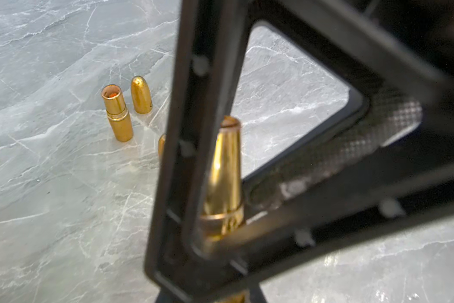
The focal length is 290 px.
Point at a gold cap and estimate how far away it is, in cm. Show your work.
Position in the image: (141, 95)
Edges: (137, 76), (144, 113)
Span in the image = √((144 - 137)² + (113 - 76)²) = 38 px
True span ≈ 3.9 cm
Depth = focal length × true span / span in the image = 290 × 3.9 / 38 = 29.8 cm
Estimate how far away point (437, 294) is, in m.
0.22
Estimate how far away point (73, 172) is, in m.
0.26
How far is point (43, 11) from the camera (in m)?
0.40
